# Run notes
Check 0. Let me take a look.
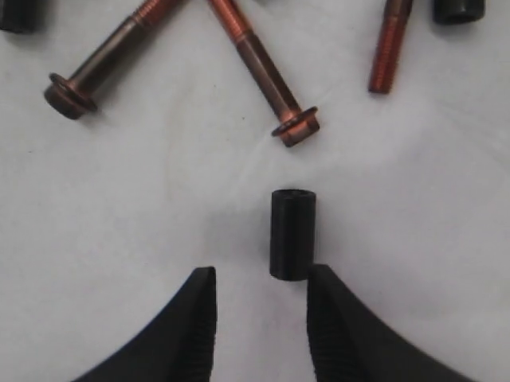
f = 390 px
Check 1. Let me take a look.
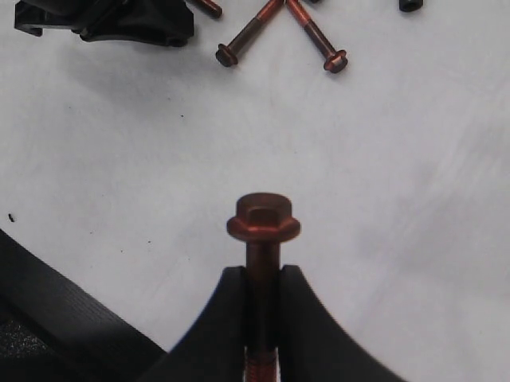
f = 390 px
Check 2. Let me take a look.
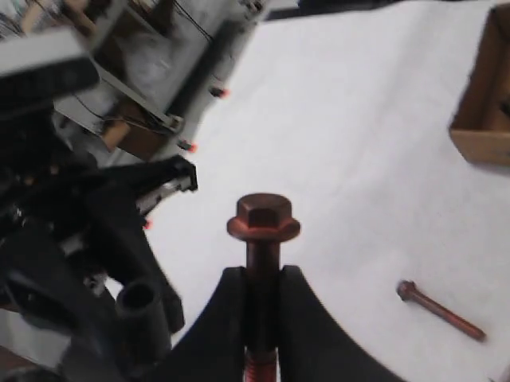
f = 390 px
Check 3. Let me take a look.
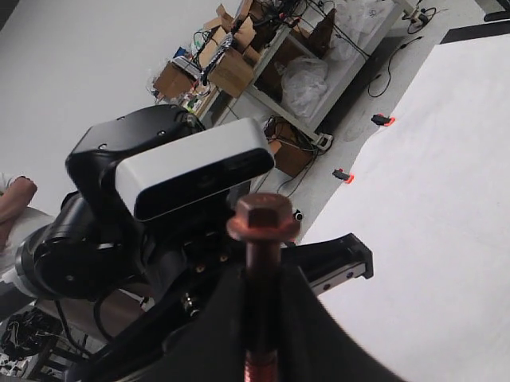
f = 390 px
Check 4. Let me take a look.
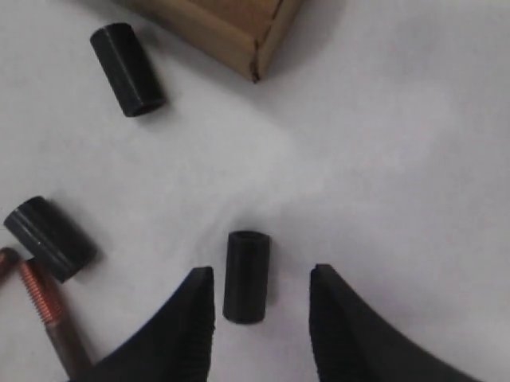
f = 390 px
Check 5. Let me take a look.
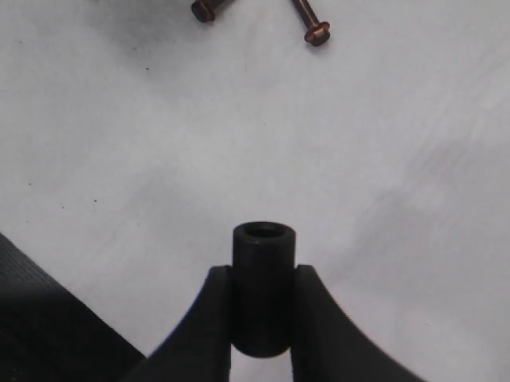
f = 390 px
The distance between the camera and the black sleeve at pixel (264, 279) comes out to 0.104m.
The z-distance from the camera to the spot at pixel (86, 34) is 0.299m.
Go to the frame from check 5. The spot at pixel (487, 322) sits 0.290m from the camera.
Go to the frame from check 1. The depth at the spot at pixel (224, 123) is 0.320m.
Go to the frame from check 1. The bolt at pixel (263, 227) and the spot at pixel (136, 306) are 0.251m apart.
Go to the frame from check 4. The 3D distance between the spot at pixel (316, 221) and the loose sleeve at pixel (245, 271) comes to 0.039m.
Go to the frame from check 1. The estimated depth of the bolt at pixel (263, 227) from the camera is 0.100m.
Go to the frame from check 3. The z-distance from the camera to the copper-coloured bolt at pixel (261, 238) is 0.101m.
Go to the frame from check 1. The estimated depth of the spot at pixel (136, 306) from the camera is 0.313m.
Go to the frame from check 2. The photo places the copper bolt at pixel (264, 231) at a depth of 0.099m.
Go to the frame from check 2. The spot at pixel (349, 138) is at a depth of 0.564m.
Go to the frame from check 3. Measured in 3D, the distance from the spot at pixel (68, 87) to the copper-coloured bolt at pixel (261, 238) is 3.537m.
